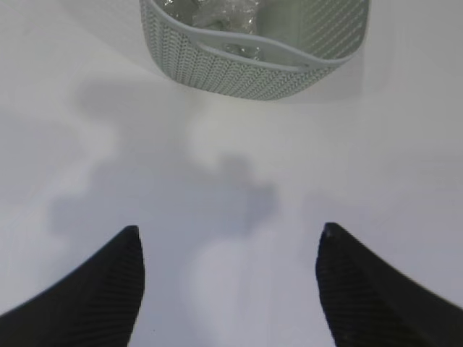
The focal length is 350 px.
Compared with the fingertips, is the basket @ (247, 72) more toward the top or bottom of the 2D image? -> Top
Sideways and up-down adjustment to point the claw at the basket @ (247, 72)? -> Right by 0.6 inches; up by 1.1 inches
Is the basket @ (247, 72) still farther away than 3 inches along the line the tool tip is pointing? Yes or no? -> Yes
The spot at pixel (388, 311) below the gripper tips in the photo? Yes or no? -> Yes
